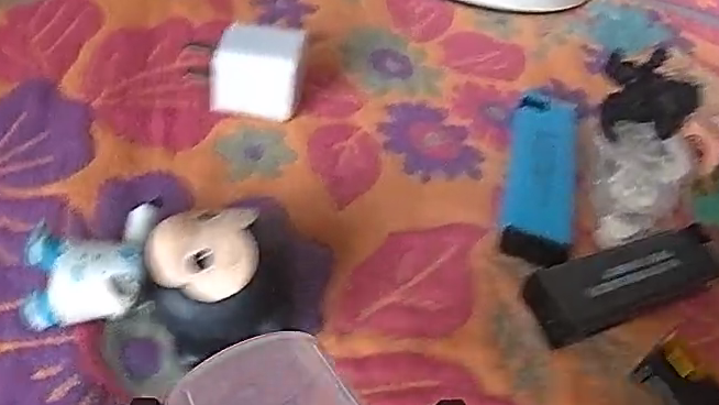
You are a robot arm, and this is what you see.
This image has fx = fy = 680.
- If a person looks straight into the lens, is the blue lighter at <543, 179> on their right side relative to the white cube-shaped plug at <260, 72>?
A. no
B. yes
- A
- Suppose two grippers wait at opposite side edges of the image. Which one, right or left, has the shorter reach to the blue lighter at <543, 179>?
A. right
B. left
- A
